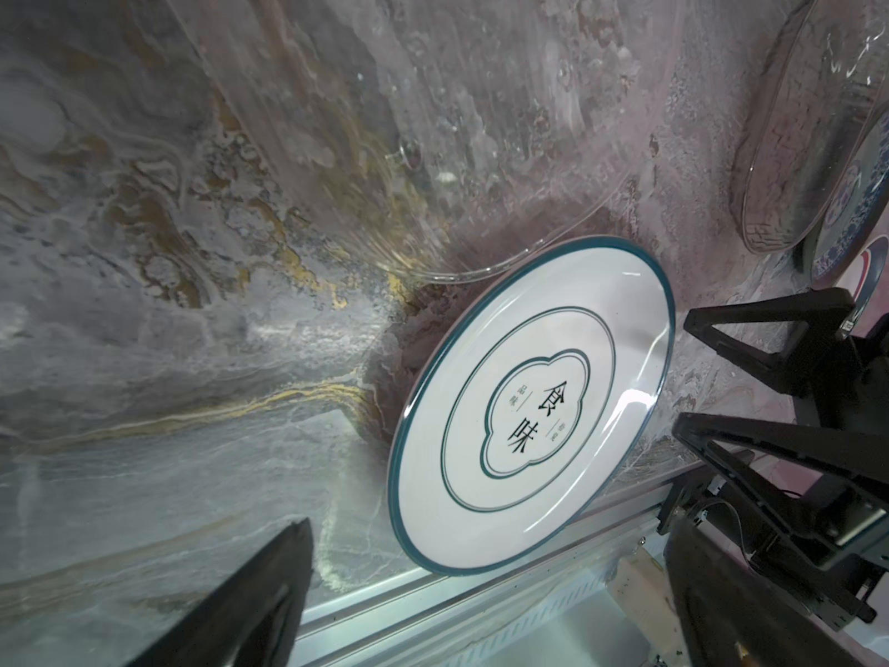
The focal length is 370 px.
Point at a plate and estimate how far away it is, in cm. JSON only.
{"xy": [528, 408], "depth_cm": 19.2}
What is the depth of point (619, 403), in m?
0.238
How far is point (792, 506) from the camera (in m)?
0.170
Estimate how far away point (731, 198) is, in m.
0.237
